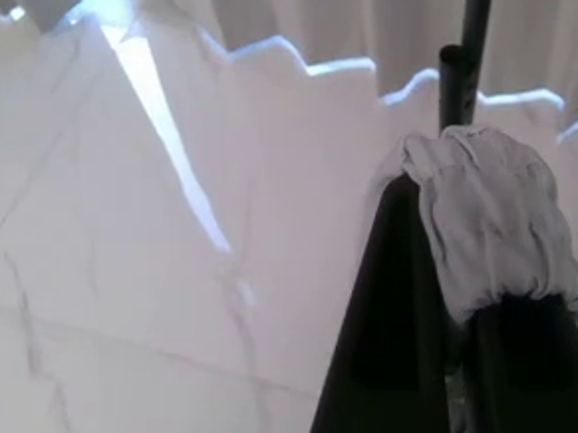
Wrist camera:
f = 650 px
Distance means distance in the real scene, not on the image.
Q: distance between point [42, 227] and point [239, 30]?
0.6 meters
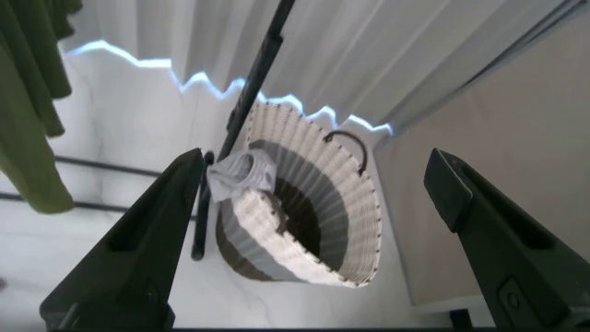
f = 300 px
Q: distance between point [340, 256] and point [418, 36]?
0.9 meters
